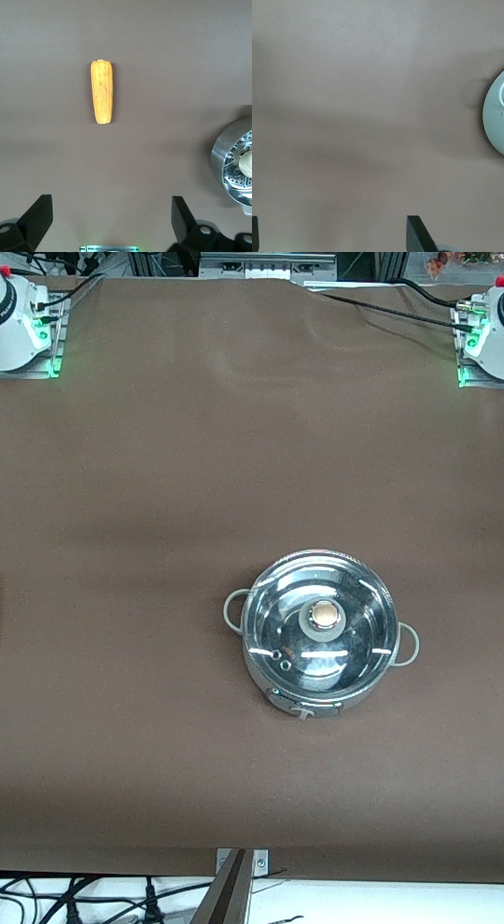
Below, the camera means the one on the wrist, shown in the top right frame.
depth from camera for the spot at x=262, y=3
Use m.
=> That's 0.518 m.
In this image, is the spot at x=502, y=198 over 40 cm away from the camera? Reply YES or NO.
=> YES.
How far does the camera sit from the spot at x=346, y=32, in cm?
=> Looks like 55.0 cm.
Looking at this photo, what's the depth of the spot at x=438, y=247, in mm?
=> Depth: 695 mm.
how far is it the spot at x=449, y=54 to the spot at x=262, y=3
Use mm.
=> I'd say 427 mm.
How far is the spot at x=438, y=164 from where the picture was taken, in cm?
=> The camera is 64.1 cm from the spot at x=438, y=164.
